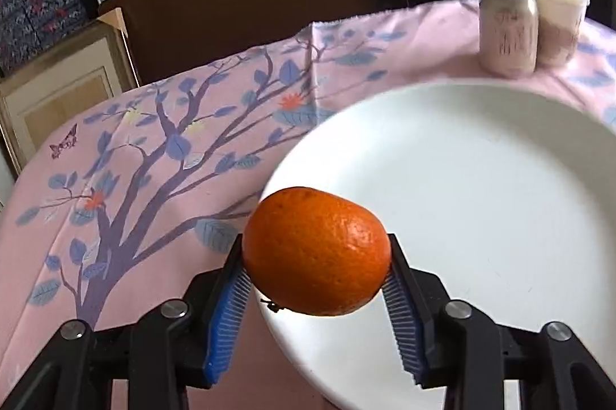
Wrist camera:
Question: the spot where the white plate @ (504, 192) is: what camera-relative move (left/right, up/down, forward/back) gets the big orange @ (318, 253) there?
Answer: 0.122m right, then 0.002m up, then 0.115m forward

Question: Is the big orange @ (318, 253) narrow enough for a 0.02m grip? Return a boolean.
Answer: False

